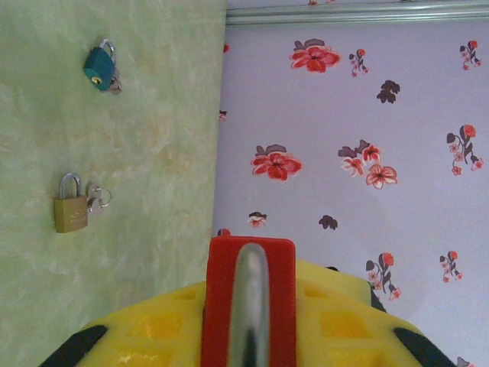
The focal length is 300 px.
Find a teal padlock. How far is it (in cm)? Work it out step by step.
Pixel: (100, 67)
Edges: (88, 57), (114, 70)
Span in pixels = √((114 − 88)² + (70 − 57)²) = 29 px
Actual span ≈ 2.3 cm
Distance = focal length × actual span / span in pixels = 300 × 2.3 / 29 = 23.8 cm
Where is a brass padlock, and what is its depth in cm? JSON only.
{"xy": [70, 206], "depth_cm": 21.4}
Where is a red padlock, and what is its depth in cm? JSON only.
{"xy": [250, 264], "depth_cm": 6.0}
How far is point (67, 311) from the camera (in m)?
0.229
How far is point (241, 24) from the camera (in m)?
0.746
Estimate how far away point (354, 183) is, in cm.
69.5
